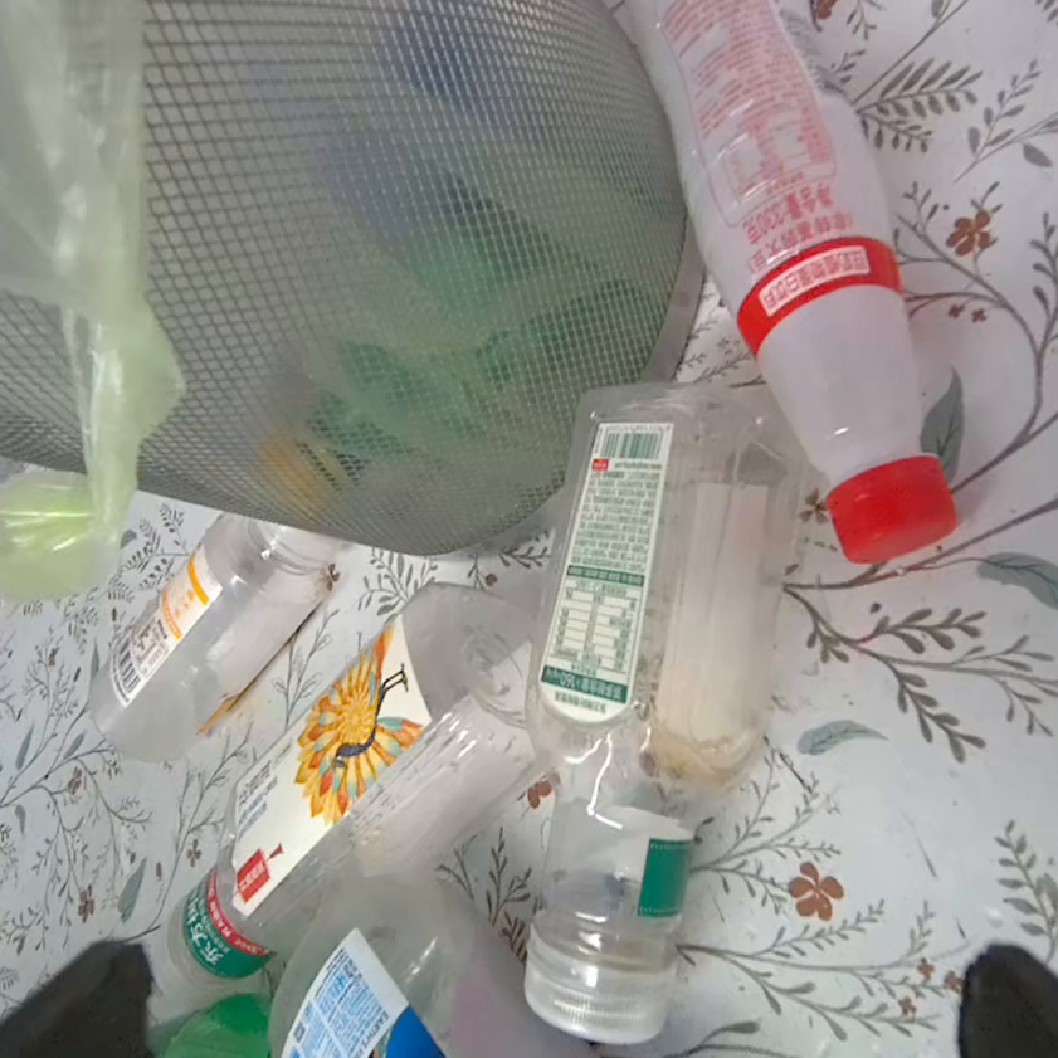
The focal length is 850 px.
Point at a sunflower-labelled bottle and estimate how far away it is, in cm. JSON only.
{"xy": [405, 750], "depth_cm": 25.0}
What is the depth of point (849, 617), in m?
0.243
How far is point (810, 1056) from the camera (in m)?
0.220
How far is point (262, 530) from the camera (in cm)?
36.7
